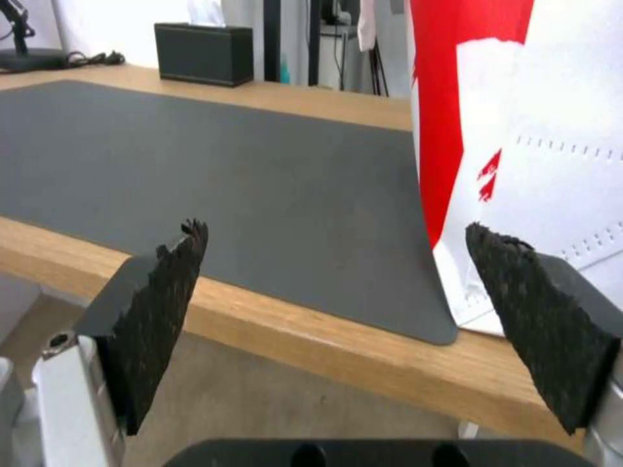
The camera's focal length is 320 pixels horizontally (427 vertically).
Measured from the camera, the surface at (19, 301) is 121.7 centimetres away.
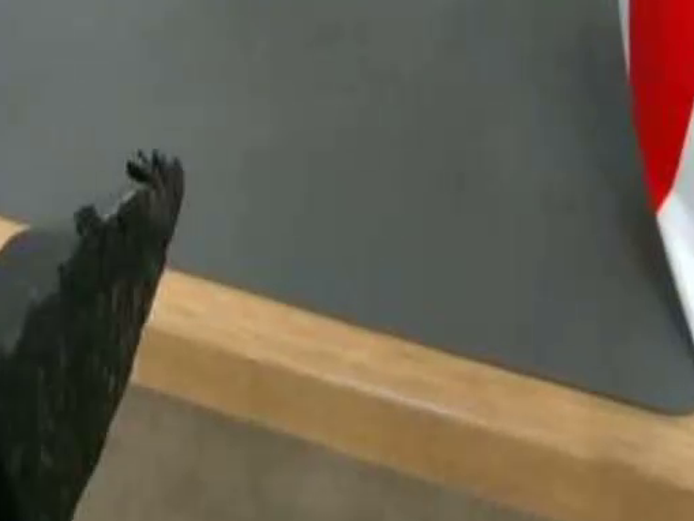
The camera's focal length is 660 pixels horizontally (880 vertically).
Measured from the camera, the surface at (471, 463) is 20.2 centimetres away.
